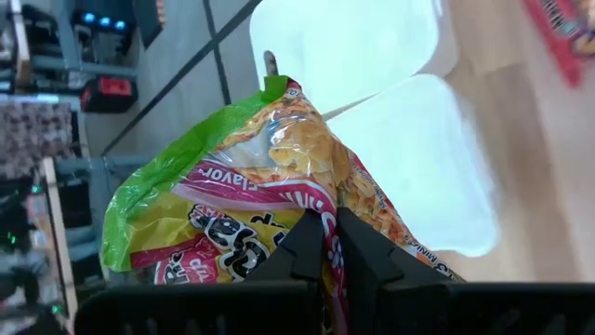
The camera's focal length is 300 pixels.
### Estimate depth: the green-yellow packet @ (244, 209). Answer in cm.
10.9

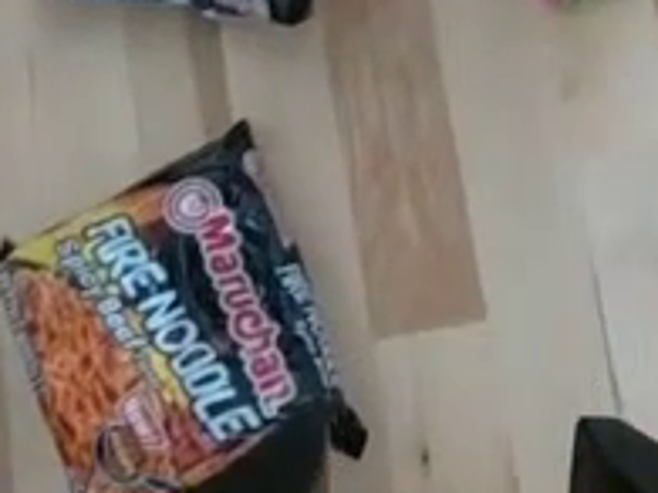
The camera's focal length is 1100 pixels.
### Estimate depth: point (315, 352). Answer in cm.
41.9

